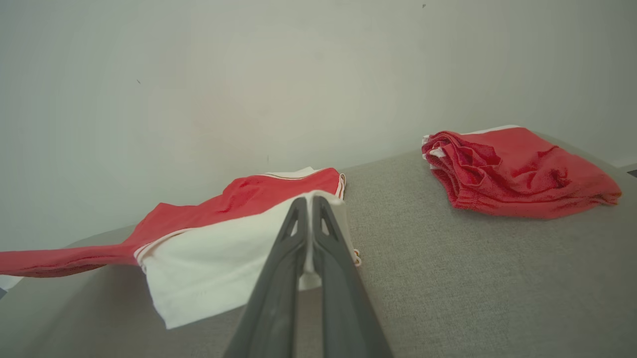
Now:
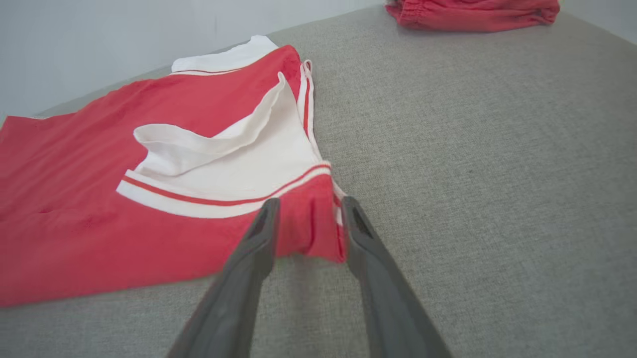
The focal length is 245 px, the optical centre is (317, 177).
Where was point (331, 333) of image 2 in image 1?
out of view
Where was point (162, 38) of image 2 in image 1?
[221, 171]
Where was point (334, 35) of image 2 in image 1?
[385, 204]
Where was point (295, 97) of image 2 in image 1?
hidden
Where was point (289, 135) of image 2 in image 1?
out of view
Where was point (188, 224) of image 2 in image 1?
out of view
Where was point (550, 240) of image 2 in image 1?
out of view
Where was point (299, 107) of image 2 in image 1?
hidden
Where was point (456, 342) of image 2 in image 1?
out of view
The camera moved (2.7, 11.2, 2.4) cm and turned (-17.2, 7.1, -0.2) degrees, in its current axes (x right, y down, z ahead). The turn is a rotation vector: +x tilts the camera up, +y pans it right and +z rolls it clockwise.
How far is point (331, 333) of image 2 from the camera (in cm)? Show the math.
In image 1: out of view, so can't triangulate
Depth by eye ≈ 11.8 cm
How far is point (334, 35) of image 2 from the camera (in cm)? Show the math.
In image 1: (385, 204)
Lens distortion: small
Without the rotation = (385, 204) rotated by (17.2, -7.1, 0.2) degrees = (354, 130)
Parallax in y = 130 - 35 = 95 px
Pixels from centre = 130 - 177 = -47 px
Depth = (focal length · move down - pixels from centre · move ahead) / parallax = (245 · 11.2 - (-47) · 2.4) / 95 = (2744 - (-112.8)) / 95 = 2856.8 / 95 = 30.1 cm
